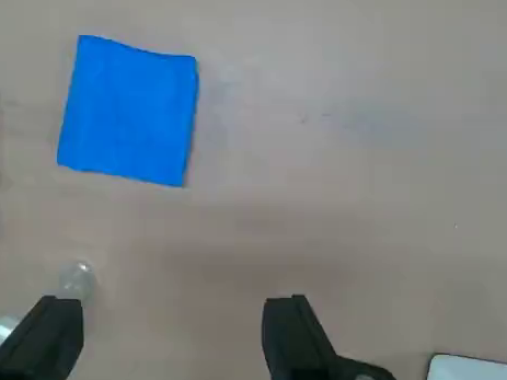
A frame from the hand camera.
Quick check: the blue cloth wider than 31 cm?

No

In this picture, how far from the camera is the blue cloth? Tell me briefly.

The z-distance from the camera to the blue cloth is 58.5 cm.

